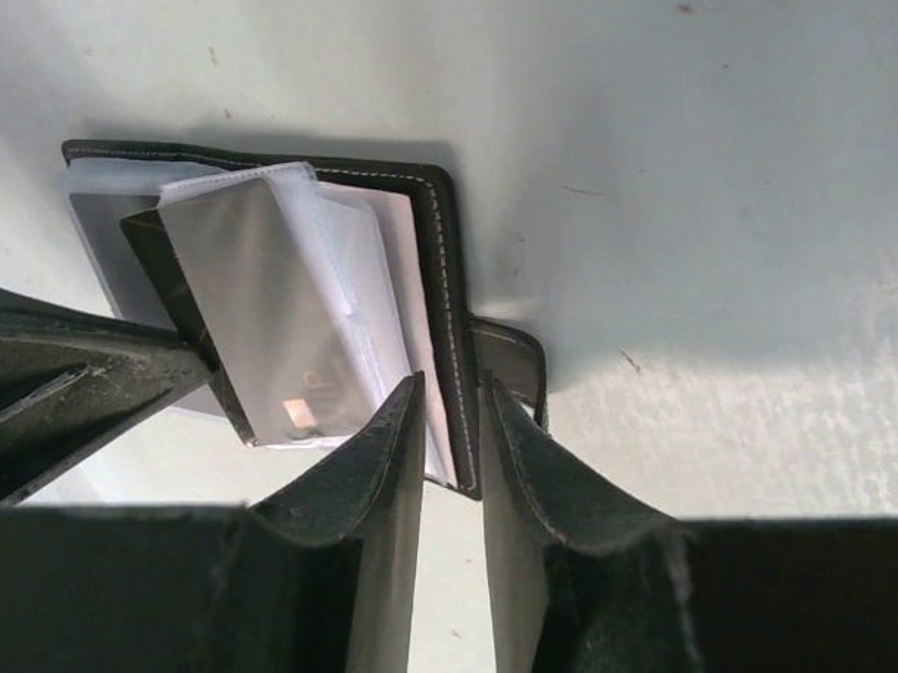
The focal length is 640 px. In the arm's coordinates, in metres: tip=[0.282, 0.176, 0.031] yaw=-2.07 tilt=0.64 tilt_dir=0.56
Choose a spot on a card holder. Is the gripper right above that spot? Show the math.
Card holder: at (481, 346)
Going straight down, the gripper lands at: (492, 350)
Offset right in the image ≈ -0.004 m
Offset up in the image ≈ 0.000 m
Image right, in the arm's axes = (cos(yaw), sin(yaw)) = (cos(-2.07), sin(-2.07)) = (-0.479, -0.878)
Image up, in the arm's axes = (-sin(yaw), cos(yaw)) = (0.878, -0.479)
Move = offset right × image right + offset up × image up = -0.004 × (-0.479, -0.878) + 0.000 × (0.878, -0.479) = (0.002, 0.004) m
Target = tip + move = (0.282, 0.176) + (0.002, 0.004) = (0.284, 0.180) m
Length of the move = √(0.002² + 0.004²) = 0.004 m
Lined up (within 0.02 m)? 0.004 < 0.02, so yes
